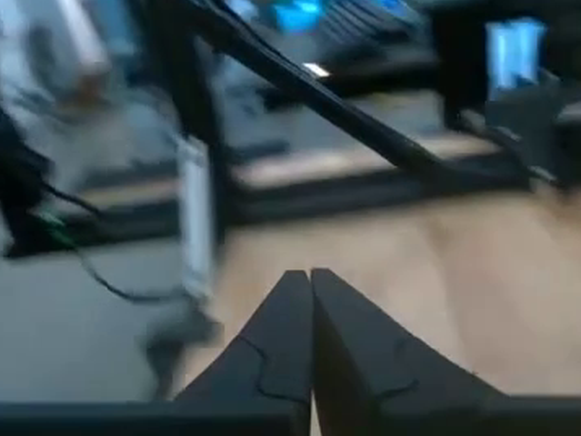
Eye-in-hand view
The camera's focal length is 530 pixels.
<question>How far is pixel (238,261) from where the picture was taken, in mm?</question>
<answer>512mm</answer>
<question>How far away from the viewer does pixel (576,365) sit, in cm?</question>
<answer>32.8cm</answer>
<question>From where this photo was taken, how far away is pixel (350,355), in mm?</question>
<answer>73mm</answer>
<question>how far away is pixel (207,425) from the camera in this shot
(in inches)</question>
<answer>1.4in</answer>
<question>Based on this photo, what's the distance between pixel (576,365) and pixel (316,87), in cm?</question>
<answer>30.0cm</answer>
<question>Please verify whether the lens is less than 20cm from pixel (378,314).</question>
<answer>yes</answer>
